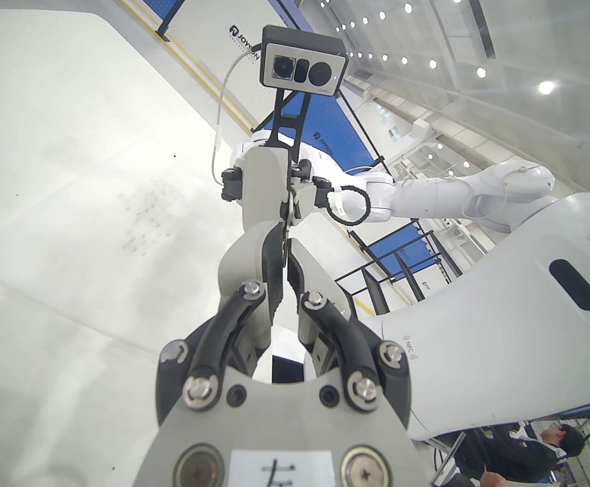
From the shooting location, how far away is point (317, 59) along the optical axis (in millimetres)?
165

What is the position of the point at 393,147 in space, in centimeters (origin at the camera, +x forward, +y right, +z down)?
(525.7, 257.7, -233.5)

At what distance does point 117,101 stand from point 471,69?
21.642 ft

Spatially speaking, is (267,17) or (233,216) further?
(267,17)

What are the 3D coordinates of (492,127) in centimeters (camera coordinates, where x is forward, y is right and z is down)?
(441.9, 442.0, -251.5)

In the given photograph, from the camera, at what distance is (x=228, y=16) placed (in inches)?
86.06

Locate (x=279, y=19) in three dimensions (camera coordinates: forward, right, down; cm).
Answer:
(223.5, -9.2, -242.5)

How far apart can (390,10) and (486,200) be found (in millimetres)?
6888

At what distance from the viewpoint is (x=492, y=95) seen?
411.0cm

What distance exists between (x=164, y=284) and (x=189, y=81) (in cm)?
285.5

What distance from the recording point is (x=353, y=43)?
5.994 m

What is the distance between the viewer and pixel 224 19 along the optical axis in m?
2.198

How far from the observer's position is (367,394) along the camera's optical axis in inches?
2.30

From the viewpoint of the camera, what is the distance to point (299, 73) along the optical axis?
173mm

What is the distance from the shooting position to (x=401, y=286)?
6.372 metres

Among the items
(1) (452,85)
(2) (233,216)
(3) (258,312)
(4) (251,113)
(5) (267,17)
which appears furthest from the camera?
(1) (452,85)

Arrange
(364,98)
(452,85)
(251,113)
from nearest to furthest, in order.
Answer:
(251,113), (452,85), (364,98)

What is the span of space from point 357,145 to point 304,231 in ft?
5.251

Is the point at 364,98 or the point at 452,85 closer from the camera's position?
the point at 452,85

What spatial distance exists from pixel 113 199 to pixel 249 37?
10.047 feet

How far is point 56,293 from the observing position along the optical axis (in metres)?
0.179

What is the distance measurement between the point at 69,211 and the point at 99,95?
231 mm
